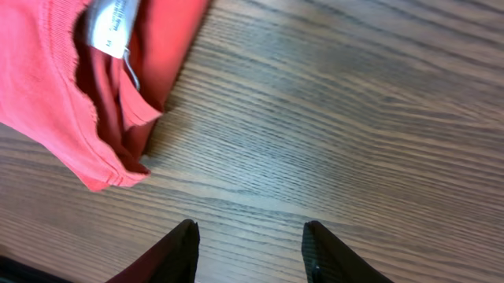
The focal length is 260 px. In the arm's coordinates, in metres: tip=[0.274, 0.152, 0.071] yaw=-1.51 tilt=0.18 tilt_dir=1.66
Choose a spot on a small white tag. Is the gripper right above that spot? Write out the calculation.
Small white tag: at (111, 12)
Going straight down, the gripper lands at: (272, 143)
Offset right in the picture ≈ -0.084 m
Offset up in the picture ≈ 0.075 m
Picture right, in the arm's axes = (cos(yaw), sin(yaw)) = (cos(-1.51), sin(-1.51)) = (0.061, -0.998)
Picture up, in the arm's axes = (-sin(yaw), cos(yaw)) = (0.998, 0.061)
Move = offset right × picture right + offset up × picture up = -0.084 × (0.061, -0.998) + 0.075 × (0.998, 0.061) = (0.070, 0.088) m
Goal = tip + move = (0.274, 0.152) + (0.070, 0.088) = (0.344, 0.240) m
Distance to move = √(0.070² + 0.088²) = 0.112 m
Lined up (within 0.02 m)? 0.112 ≥ 0.02, so no
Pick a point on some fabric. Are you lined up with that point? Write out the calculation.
Fabric: at (72, 102)
Going straight down, the gripper lands at: (272, 143)
Offset right in the picture ≈ -0.113 m
Offset up in the picture ≈ 0.029 m
Picture right, in the arm's axes = (cos(yaw), sin(yaw)) = (cos(-1.51), sin(-1.51)) = (0.061, -0.998)
Picture up, in the arm's axes = (-sin(yaw), cos(yaw)) = (0.998, 0.061)
Move = offset right × picture right + offset up × picture up = -0.113 × (0.061, -0.998) + 0.029 × (0.998, 0.061) = (0.022, 0.115) m
Goal = tip + move = (0.274, 0.152) + (0.022, 0.115) = (0.296, 0.267) m
Distance to move = √(0.022² + 0.115²) = 0.117 m
Lined up (within 0.02 m)? 0.117 ≥ 0.02, so no
